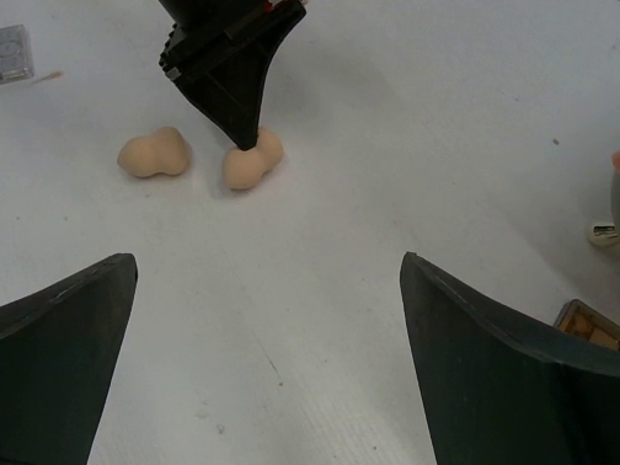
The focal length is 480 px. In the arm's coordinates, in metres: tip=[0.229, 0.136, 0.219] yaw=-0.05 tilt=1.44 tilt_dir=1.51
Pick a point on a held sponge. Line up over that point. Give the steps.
Held sponge: at (252, 164)
Where the gripper would land: (261, 398)
Offset right in the picture ≈ -0.013 m
Offset up in the picture ≈ 0.174 m
Picture right, in the arm's axes = (cos(yaw), sin(yaw)) = (cos(-0.05), sin(-0.05)) = (0.999, -0.050)
Picture up, in the arm's axes = (-sin(yaw), cos(yaw)) = (0.050, 0.999)
Move = offset right * picture right + offset up * picture up = -0.013 * (0.999, -0.050) + 0.174 * (0.050, 0.999) = (-0.004, 0.174) m
Target = tip + move = (0.229, 0.136) + (-0.004, 0.174) = (0.225, 0.310) m
Length of the move = sqrt((-0.004)^2 + 0.174^2) = 0.174 m
Lined up already (within 0.02 m)? 0.174 >= 0.02, so no
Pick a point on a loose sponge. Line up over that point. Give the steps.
Loose sponge: at (154, 153)
Where the gripper would land: (261, 398)
Offset right in the picture ≈ -0.091 m
Offset up in the picture ≈ 0.177 m
Picture right, in the arm's axes = (cos(yaw), sin(yaw)) = (cos(-0.05), sin(-0.05)) = (0.999, -0.050)
Picture up, in the arm's axes = (-sin(yaw), cos(yaw)) = (0.050, 0.999)
Move = offset right * picture right + offset up * picture up = -0.091 * (0.999, -0.050) + 0.177 * (0.050, 0.999) = (-0.082, 0.181) m
Target = tip + move = (0.229, 0.136) + (-0.082, 0.181) = (0.147, 0.317) m
Length of the move = sqrt((-0.082)^2 + 0.181^2) = 0.199 m
Lined up already (within 0.02 m)? 0.199 >= 0.02, so no
